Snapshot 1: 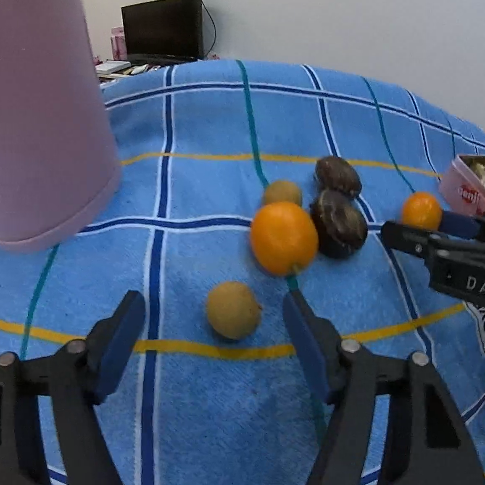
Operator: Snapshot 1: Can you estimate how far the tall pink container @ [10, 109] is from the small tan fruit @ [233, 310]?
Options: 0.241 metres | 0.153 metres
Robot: 0.153 metres
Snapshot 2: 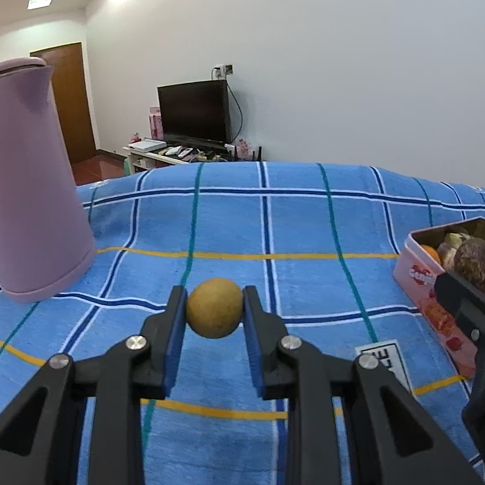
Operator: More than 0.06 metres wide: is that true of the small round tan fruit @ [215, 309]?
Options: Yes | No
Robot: No
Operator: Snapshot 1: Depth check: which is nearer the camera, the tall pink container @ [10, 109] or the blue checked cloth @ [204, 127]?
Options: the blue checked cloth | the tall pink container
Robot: the tall pink container
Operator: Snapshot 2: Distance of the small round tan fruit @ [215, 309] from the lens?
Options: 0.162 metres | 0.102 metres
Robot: 0.102 metres
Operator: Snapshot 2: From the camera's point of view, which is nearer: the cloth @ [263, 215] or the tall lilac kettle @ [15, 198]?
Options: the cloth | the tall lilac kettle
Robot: the tall lilac kettle
